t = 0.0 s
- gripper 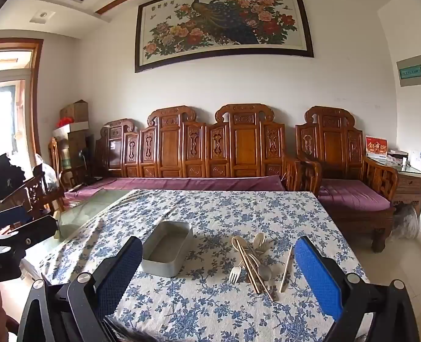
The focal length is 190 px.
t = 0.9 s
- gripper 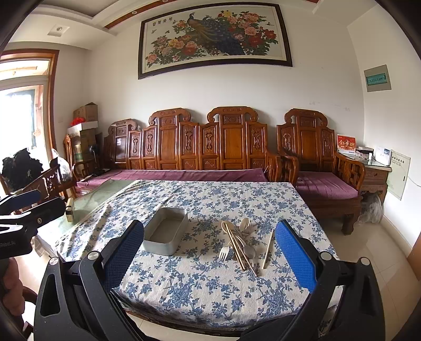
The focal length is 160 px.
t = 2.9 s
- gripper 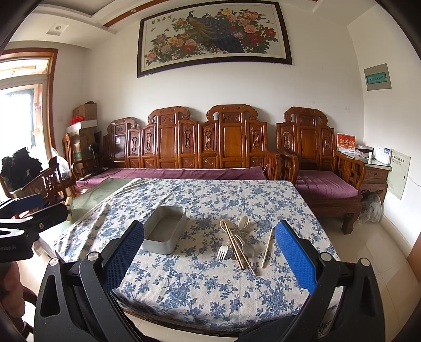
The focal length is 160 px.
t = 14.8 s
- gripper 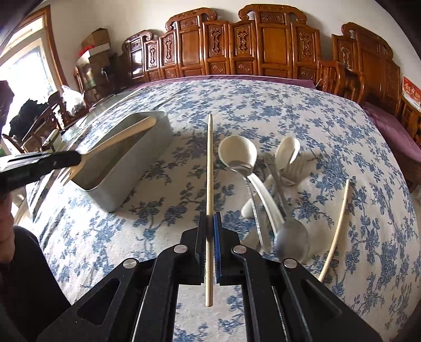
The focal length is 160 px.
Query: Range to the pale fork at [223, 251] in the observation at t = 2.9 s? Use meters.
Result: Approximately 0.44 m.
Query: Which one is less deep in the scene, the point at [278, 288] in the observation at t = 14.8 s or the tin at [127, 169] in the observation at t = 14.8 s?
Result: the point at [278, 288] in the observation at t = 14.8 s
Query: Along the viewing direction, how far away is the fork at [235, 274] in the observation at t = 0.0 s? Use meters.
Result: Estimated at 0.42 m.
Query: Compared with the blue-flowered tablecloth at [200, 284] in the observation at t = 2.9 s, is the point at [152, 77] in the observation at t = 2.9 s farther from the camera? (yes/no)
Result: yes
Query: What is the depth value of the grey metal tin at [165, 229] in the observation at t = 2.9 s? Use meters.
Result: The depth is 0.57 m.
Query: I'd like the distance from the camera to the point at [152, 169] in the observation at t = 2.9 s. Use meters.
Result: I'd say 1.73 m.
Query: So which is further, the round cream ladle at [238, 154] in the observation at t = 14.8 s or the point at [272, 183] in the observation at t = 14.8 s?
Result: The round cream ladle at [238, 154] in the observation at t = 14.8 s is further.
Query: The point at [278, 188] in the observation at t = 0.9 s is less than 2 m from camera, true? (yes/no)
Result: yes
